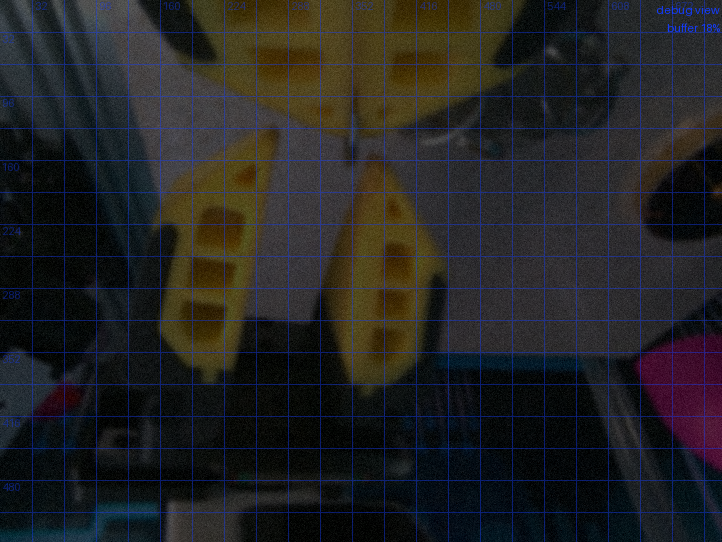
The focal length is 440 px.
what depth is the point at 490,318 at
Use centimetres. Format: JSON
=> {"result_cm": 61.6}
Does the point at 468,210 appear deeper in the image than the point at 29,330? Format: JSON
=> {"result": true}
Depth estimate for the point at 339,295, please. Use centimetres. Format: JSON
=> {"result_cm": 13.6}
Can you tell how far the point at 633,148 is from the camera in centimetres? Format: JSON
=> {"result_cm": 39.1}
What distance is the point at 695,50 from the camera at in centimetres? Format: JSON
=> {"result_cm": 32.2}
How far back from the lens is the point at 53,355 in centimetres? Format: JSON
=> {"result_cm": 35.0}
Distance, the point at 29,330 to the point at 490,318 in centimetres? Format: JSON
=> {"result_cm": 52.0}
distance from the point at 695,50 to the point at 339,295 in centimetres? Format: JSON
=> {"result_cm": 35.9}
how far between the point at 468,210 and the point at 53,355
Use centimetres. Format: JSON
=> {"result_cm": 39.1}
